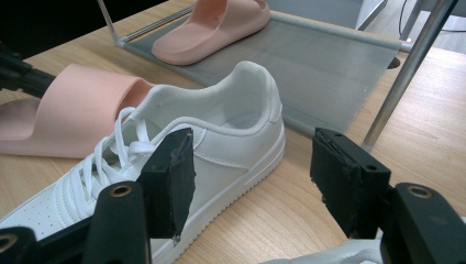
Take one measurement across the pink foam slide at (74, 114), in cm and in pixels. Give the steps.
True size ~ 10.5 cm
Endpoints: (72, 156), (78, 65)
Size in pixels = sqrt((78 - 72)**2 + (156 - 65)**2) = 91 px
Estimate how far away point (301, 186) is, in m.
0.24
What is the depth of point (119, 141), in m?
0.17
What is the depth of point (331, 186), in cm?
8.6
